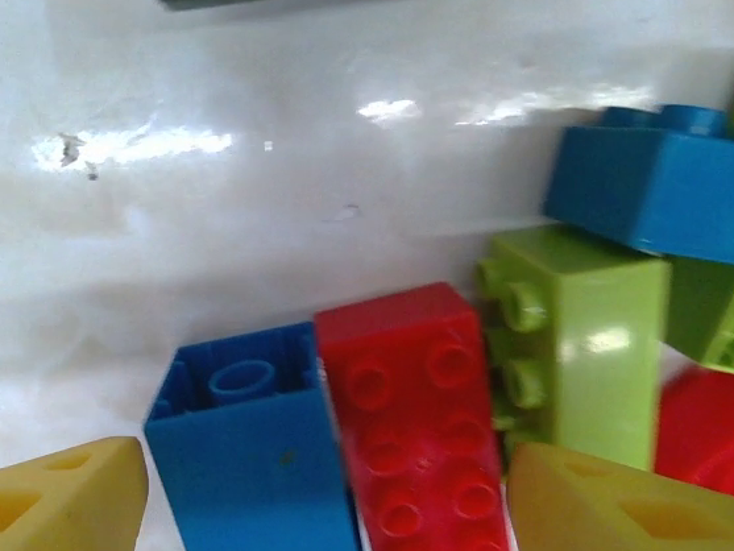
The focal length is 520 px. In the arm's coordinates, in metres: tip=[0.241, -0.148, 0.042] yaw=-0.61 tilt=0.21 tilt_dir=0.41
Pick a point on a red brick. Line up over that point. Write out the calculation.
Red brick: at (418, 418)
Spot straight below the gripper: (327, 466)
Offset right in the picture ≈ 0.019 m
Offset up in the picture ≈ 0.002 m
Picture right, in the arm's axes = (cos(yaw), sin(yaw)) = (cos(-0.61), sin(-0.61)) = (0.820, -0.573)
Picture up, in the arm's axes = (-sin(yaw), cos(yaw)) = (0.573, 0.820)
Move = offset right × picture right + offset up × picture up = 0.019 × (0.820, -0.573) + 0.002 × (0.573, 0.820) = (0.017, -0.009) m
New position = tip + move = (0.241, -0.148) + (0.017, -0.009) = (0.258, -0.157) m
Length of the move = √(0.017² + (-0.009)²) = 0.019 m
Lined up already (within 0.02 m)? 0.019 < 0.02, so yes
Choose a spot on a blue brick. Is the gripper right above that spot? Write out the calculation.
Blue brick: at (260, 472)
Spot straight below the gripper: (327, 466)
Offset right in the picture ≈ -0.013 m
Offset up in the picture ≈ -0.001 m
Picture right, in the arm's axes = (cos(yaw), sin(yaw)) = (cos(-0.61), sin(-0.61)) = (0.820, -0.573)
Picture up, in the arm's axes = (-sin(yaw), cos(yaw)) = (0.573, 0.820)
Move = offset right × picture right + offset up × picture up = -0.013 × (0.820, -0.573) + (-0.001) × (0.573, 0.820) = (-0.011, 0.007) m
New position = tip + move = (0.241, -0.148) + (-0.011, 0.007) = (0.230, -0.141) m
Length of the move = √((-0.011)² + 0.007²) = 0.013 m
Lined up (within 0.02 m)? 0.013 < 0.02, so yes
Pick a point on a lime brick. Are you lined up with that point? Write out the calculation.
Lime brick: at (583, 339)
Spot straight below the gripper: (327, 466)
Offset right in the picture ≈ 0.044 m
Offset up in the picture ≈ 0.023 m
Picture right, in the arm's axes = (cos(yaw), sin(yaw)) = (cos(-0.61), sin(-0.61)) = (0.820, -0.573)
Picture up, in the arm's axes = (-sin(yaw), cos(yaw)) = (0.573, 0.820)
Move = offset right × picture right + offset up × picture up = 0.044 × (0.820, -0.573) + 0.023 × (0.573, 0.820) = (0.049, -0.006) m
New position = tip + move = (0.241, -0.148) + (0.049, -0.006) = (0.290, -0.154) m
Length of the move = √(0.049² + (-0.006)²) = 0.049 m
Lined up (within 0.02 m)? 0.049 ≥ 0.02, so no
